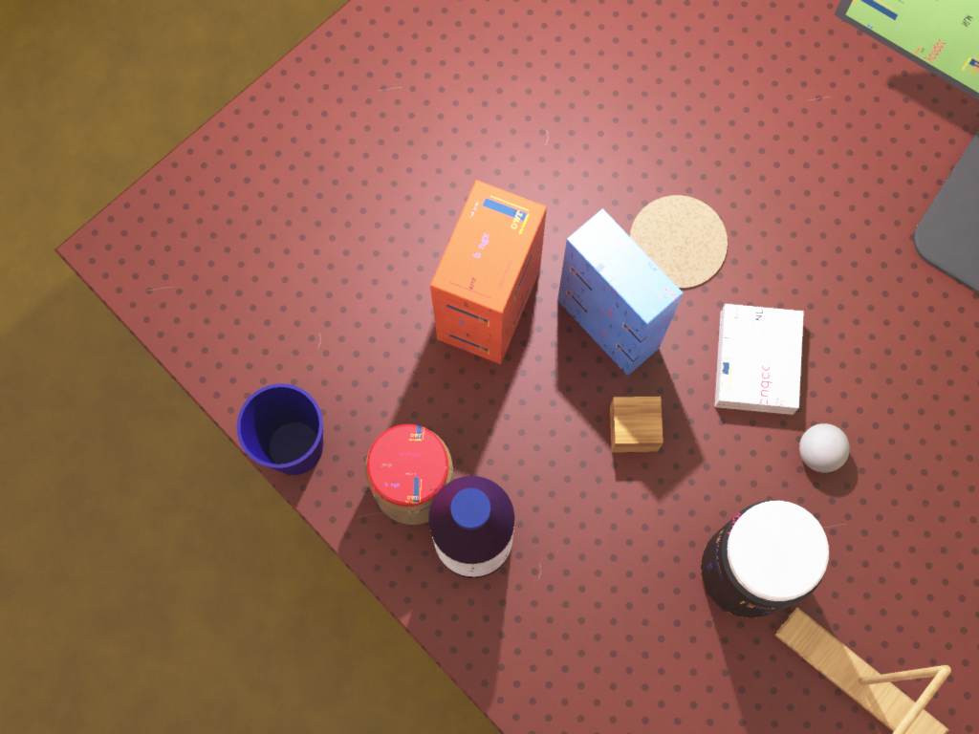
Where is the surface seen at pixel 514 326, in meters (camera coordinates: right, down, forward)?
(0.023, -0.036, 1.302)

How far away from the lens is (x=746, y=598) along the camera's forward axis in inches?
45.04

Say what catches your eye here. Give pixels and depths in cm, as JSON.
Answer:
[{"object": "bottle", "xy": [472, 526], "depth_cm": 109.0}, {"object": "cup", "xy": [282, 428], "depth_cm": 129.3}]

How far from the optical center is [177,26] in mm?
2231

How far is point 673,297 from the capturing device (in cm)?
114.7

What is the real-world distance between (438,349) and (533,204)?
0.200 m

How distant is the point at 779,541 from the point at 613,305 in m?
0.231

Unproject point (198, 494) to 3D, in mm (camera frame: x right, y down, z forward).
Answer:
(-412, 181, 2054)

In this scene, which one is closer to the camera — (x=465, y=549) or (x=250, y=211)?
(x=465, y=549)

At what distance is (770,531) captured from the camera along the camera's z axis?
112.9cm

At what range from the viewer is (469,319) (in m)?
1.207

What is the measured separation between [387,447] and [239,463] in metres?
0.923

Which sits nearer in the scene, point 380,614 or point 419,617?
point 419,617

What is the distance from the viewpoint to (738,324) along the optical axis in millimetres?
1290

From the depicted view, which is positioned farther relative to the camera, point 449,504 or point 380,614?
point 380,614

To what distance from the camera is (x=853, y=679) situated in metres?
1.231

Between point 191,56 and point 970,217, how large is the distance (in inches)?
51.34

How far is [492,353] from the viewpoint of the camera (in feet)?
4.209
